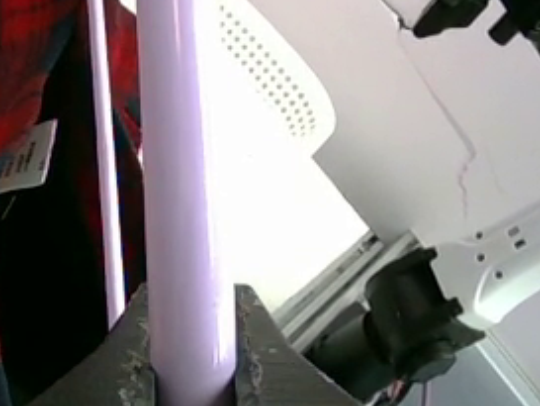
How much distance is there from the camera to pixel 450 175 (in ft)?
3.076

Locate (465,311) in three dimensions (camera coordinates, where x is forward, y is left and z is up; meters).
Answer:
(0.593, -0.146, -0.082)

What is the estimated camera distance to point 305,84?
840 millimetres

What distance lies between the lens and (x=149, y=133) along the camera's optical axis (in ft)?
0.351

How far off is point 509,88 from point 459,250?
33.8 centimetres

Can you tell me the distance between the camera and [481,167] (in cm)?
91.9

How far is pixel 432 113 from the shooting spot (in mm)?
929

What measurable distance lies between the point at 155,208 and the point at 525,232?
20.70 inches

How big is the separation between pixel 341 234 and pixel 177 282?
0.772 m

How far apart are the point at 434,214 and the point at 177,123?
34.60 inches

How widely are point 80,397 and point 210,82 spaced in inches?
1.81

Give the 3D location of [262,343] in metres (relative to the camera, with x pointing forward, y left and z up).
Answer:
(0.108, 0.001, -0.020)

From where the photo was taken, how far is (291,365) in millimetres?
101

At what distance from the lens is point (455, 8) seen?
327 millimetres

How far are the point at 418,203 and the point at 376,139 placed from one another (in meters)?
0.093

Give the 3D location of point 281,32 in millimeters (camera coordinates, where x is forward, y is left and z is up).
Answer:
(986, -13, 215)

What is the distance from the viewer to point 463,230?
94.8cm

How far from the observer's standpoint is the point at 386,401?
26.86 inches
